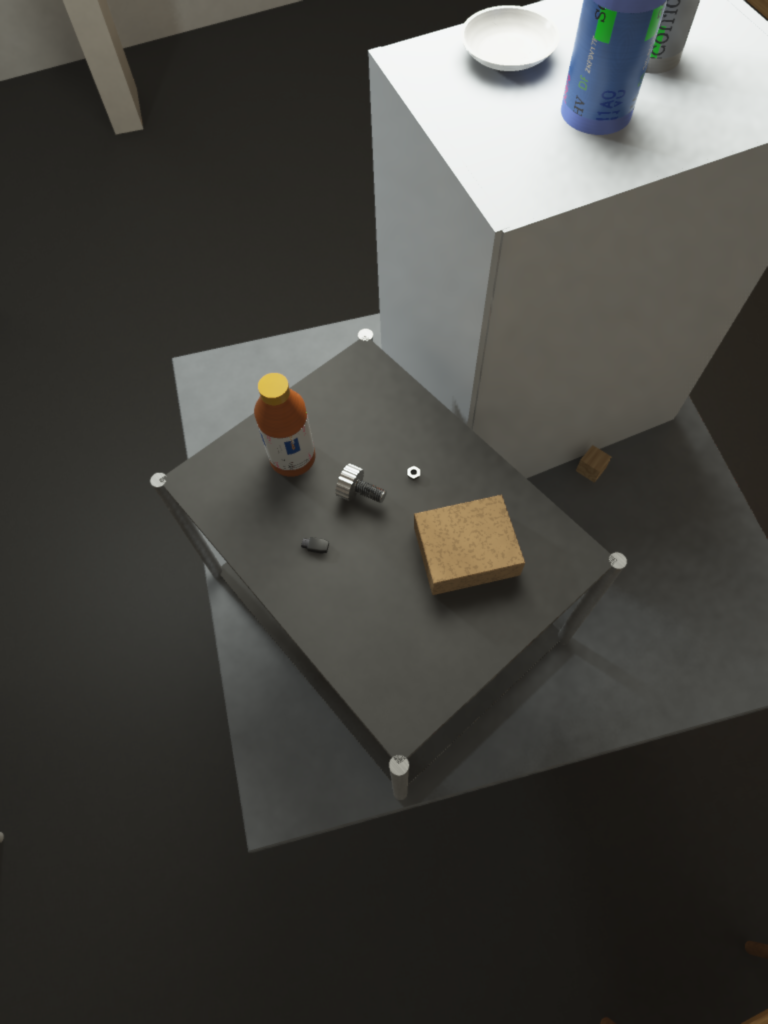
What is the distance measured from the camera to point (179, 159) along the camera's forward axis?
2.880 metres

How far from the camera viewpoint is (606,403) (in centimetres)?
102.6

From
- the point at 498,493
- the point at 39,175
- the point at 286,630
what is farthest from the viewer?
the point at 39,175

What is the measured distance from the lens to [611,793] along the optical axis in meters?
1.793

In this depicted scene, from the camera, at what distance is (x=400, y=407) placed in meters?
0.853

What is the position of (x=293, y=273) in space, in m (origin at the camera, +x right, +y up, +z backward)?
(-0.329, 0.867, -2.593)

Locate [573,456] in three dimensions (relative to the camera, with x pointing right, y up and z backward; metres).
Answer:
(0.304, 0.089, -1.144)

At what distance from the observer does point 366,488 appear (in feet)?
2.550

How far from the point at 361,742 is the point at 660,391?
26.38 inches

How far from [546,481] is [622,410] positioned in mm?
158

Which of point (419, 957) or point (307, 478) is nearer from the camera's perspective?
point (307, 478)

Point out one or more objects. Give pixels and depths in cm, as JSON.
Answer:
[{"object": "bottle", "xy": [284, 426], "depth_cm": 72.6}, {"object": "block", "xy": [593, 463], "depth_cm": 111.0}]

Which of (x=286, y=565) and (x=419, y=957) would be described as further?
(x=419, y=957)

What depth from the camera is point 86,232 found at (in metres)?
2.711

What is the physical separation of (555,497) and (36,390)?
1951 millimetres

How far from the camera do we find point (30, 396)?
237.9 centimetres

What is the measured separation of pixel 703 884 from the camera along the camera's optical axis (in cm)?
169.9

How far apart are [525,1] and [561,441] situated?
10.477 feet
